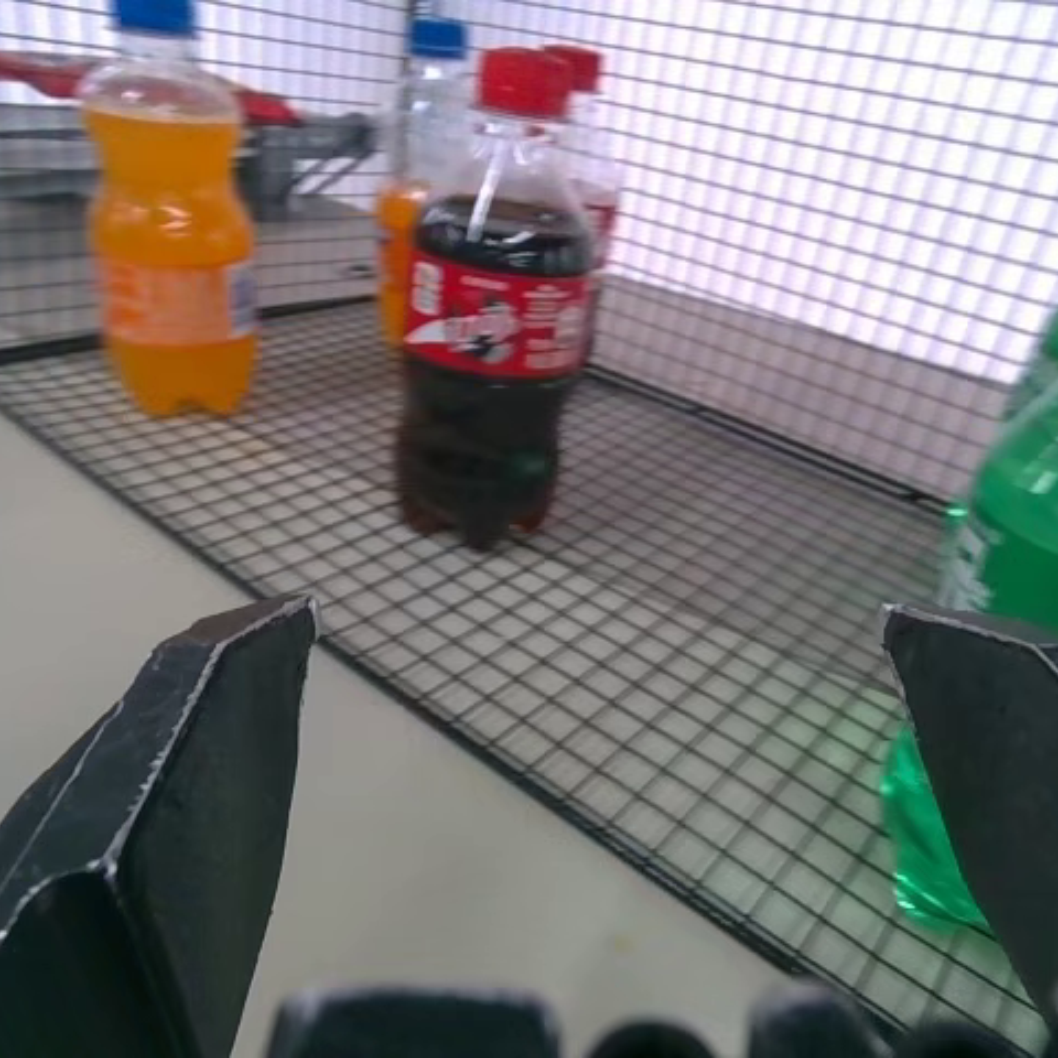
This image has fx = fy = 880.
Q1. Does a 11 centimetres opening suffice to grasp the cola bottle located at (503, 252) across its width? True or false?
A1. true

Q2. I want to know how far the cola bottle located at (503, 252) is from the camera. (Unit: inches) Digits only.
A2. 10.7

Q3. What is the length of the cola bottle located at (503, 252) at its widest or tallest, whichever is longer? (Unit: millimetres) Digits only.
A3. 163

